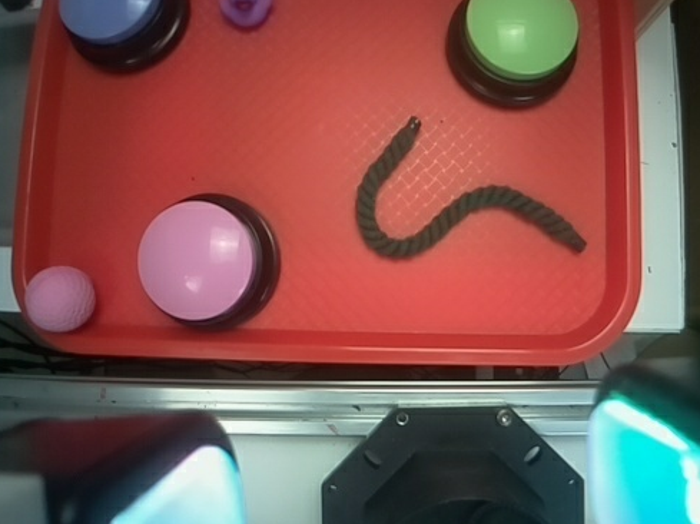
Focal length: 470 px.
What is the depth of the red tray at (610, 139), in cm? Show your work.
Real size ≈ 40.5 cm
Opposite edges: (22, 145), (637, 145)
Size in pixels = 637 − 22 = 615 px
Depth = focal length × real size ÷ size in pixels = 470 × 40.5 ÷ 615 = 31.0 cm
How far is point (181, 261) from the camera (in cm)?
26.9
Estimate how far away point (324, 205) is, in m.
0.307
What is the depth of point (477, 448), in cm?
26.8
